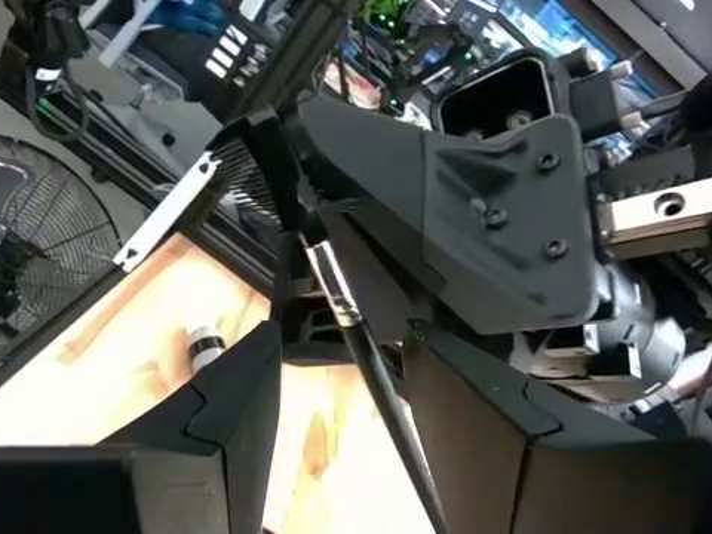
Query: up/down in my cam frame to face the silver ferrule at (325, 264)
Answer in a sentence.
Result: To face the silver ferrule at (325, 264) head-on, the arm should shift in its camera frame up.
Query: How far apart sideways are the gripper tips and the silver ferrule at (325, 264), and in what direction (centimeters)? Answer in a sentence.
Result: The lateral move that lines the hand up with the silver ferrule at (325, 264) is 0.7 cm left.
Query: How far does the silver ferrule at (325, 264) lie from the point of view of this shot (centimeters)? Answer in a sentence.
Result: In camera coordinates, the silver ferrule at (325, 264) has a depth of 10.5 cm.
